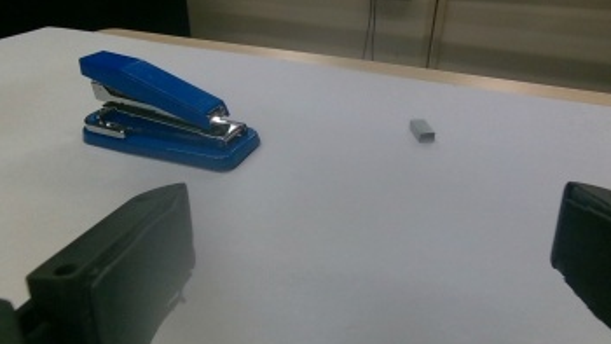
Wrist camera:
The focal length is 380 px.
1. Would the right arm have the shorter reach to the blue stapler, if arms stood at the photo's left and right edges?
no
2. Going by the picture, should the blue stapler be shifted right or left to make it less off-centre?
right
